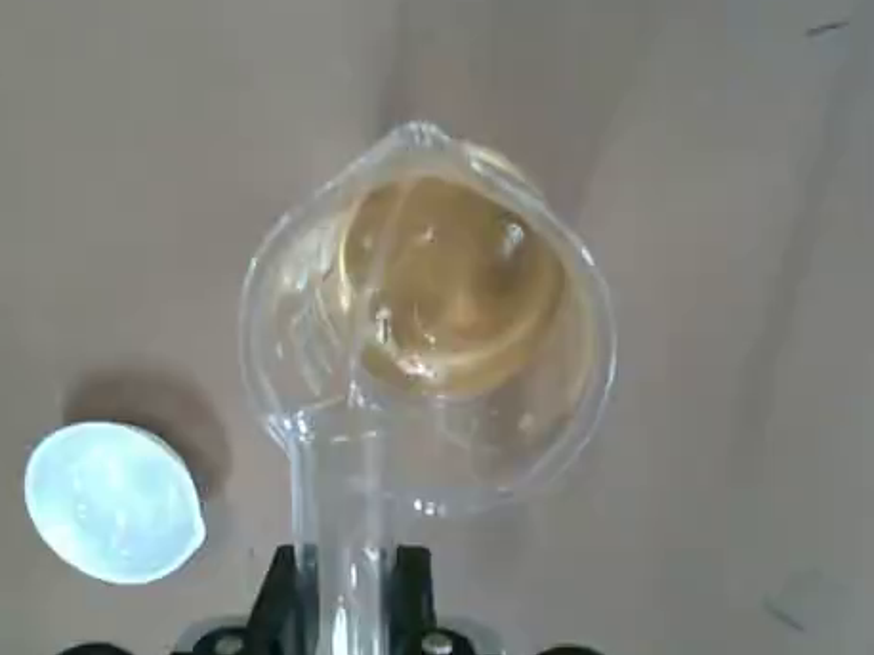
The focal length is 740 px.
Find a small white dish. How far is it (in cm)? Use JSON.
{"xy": [113, 505], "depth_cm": 27.2}
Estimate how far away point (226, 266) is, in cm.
25.4
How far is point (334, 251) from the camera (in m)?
0.217
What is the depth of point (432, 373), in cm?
23.6
